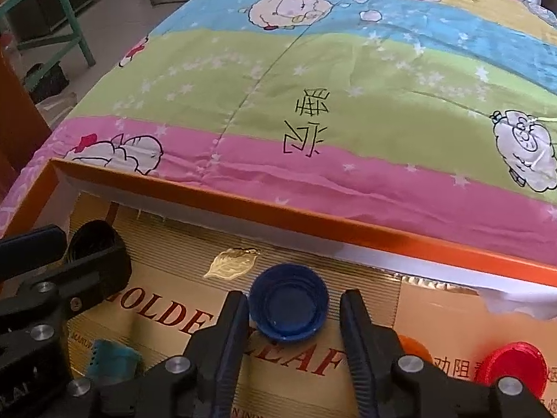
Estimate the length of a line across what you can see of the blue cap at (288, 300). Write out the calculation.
Physical size ≈ 3.0 cm
Opposite edges: (281, 343), (294, 264)
Size in pixels = √((294 - 281)² + (343 - 264)²) = 80 px
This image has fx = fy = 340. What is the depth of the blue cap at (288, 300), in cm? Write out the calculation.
Distance = focal length × physical size / size in pixels = 340 × 3.0 / 80 = 12.8 cm
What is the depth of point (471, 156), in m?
0.175
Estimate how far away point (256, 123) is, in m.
0.196
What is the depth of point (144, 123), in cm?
20.5
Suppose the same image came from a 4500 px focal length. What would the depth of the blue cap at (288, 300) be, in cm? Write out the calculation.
Distance = focal length × physical size / size in pixels = 4500 × 3.0 / 80 = 168.8 cm
